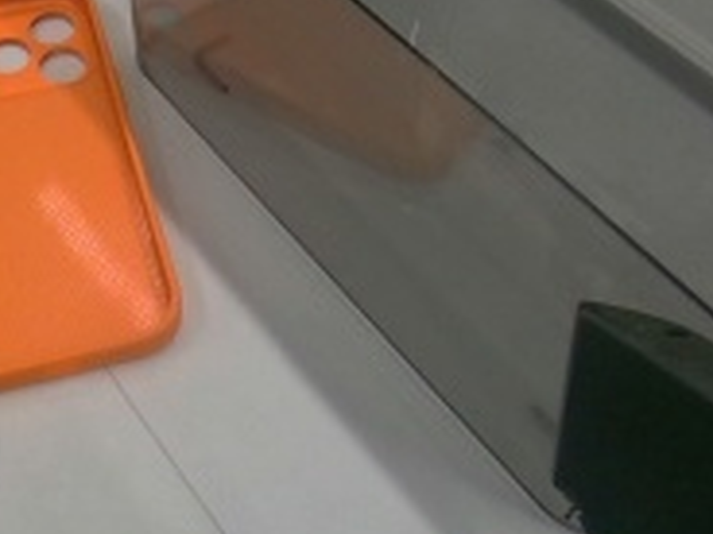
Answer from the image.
**Question:** Given 50 centimeters, is point (36,90) nearer the camera than that? Write 1 for yes and 0 for no.
**Answer:** 1

**Question:** At what distance from the camera does the box wall seen at (575,141) appear, in cm? If it isn't there, say "absent".
**Answer:** 30.4 centimeters

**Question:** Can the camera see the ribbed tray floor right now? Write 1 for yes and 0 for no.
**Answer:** 0

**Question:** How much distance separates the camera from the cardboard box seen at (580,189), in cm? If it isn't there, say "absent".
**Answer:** absent

**Question:** Can you tell how far the case seen at (25,179) is from the camera, in cm? If it isn't there, say "absent".
**Answer:** 26.0 centimeters

